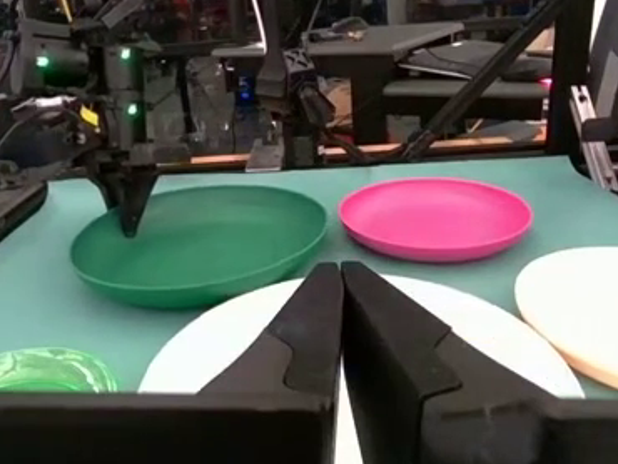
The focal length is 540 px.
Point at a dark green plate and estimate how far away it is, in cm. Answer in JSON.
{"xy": [226, 239], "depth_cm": 58.5}
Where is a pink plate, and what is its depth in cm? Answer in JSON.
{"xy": [435, 219], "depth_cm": 59.3}
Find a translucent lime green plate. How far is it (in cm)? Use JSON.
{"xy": [37, 369], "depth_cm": 39.3}
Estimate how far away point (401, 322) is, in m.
0.08
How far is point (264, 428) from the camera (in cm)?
3.5
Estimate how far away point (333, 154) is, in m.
0.81
